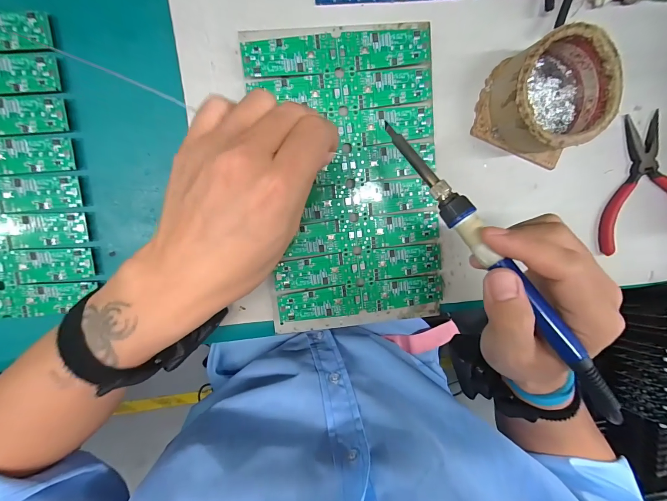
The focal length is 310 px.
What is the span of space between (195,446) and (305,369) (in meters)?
0.125

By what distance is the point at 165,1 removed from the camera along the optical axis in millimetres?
233

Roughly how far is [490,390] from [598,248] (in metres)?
0.173

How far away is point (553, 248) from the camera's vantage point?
16.4cm

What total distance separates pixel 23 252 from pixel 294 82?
10.21 inches

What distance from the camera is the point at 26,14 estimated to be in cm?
22.5

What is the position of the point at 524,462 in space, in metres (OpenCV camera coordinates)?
(0.155, 0.172, 0.251)

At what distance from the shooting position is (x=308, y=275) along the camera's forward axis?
0.894 feet

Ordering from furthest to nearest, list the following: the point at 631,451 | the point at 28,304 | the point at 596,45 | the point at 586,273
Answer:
the point at 631,451 → the point at 28,304 → the point at 596,45 → the point at 586,273

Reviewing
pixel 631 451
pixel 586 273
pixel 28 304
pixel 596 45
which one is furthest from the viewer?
pixel 631 451

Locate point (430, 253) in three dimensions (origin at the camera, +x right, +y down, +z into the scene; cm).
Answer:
(8.7, 0.3, 27.8)

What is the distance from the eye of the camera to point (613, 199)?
11.43 inches

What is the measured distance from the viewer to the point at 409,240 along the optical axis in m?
0.275

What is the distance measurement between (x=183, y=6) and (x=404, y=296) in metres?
0.293

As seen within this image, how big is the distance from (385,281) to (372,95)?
15.8 cm

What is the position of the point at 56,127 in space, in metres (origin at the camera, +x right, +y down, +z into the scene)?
(-0.214, -0.094, 0.238)

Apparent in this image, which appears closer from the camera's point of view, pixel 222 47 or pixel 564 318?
pixel 564 318

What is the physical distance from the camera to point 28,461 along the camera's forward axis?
20.4 cm

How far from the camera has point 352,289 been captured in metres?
0.278

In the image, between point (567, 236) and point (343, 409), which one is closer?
point (567, 236)

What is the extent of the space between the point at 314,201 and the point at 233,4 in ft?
0.533

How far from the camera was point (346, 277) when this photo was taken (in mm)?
276

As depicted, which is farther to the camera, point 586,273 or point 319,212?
point 319,212
